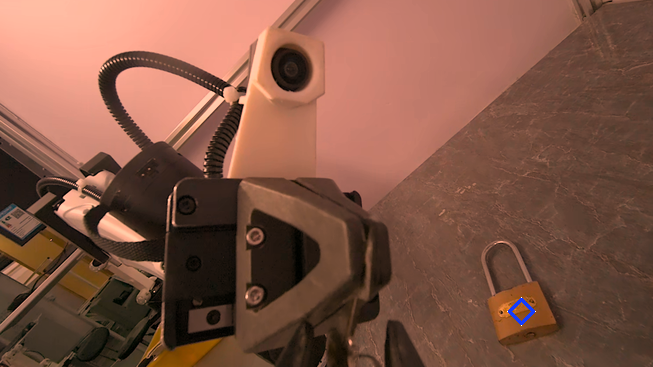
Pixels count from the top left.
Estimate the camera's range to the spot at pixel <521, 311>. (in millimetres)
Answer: I'd estimate 295 millimetres.
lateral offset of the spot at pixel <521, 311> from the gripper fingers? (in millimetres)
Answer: Approximately 176 millimetres right.
